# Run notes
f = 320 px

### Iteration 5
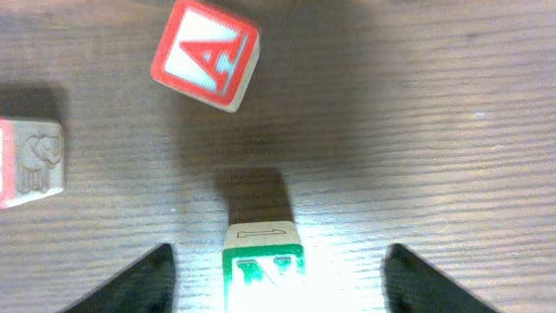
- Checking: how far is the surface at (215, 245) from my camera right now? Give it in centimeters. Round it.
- 14cm
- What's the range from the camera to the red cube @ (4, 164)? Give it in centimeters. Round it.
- 11cm

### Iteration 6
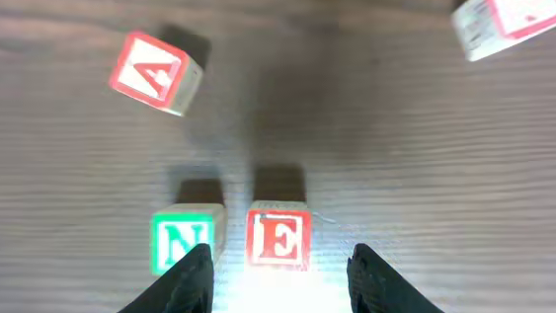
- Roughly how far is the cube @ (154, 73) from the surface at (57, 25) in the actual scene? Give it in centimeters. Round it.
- 9cm
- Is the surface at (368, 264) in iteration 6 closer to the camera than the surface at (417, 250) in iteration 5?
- yes

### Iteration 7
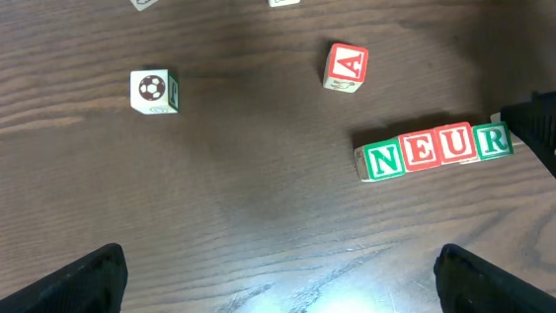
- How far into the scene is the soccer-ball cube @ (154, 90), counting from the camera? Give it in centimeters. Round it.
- 25cm
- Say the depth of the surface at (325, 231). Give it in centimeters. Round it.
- 28cm

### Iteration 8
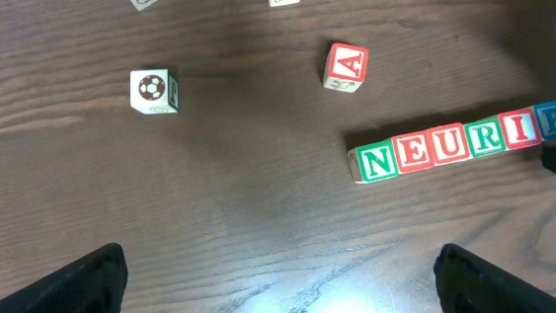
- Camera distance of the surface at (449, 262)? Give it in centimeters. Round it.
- 9cm
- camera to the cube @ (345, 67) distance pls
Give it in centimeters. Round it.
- 26cm
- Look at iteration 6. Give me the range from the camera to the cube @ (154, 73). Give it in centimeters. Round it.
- 15cm
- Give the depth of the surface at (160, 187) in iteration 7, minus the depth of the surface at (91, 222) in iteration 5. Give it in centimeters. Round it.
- 14cm
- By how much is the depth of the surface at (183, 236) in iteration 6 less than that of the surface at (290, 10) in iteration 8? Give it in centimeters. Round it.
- 14cm
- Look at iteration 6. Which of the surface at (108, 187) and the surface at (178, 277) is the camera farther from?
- the surface at (108, 187)
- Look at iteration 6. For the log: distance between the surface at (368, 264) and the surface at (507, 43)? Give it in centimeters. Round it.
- 14cm
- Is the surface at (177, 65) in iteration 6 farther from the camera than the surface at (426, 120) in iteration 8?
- no
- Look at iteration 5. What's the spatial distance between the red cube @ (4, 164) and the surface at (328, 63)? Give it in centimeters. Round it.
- 13cm
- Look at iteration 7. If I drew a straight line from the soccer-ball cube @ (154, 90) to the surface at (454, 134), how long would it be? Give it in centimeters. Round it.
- 24cm
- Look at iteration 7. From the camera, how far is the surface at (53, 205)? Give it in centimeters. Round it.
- 27cm
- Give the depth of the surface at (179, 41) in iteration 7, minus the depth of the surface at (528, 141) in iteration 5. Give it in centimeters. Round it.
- 14cm
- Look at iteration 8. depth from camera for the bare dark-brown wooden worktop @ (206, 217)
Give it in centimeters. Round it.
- 28cm
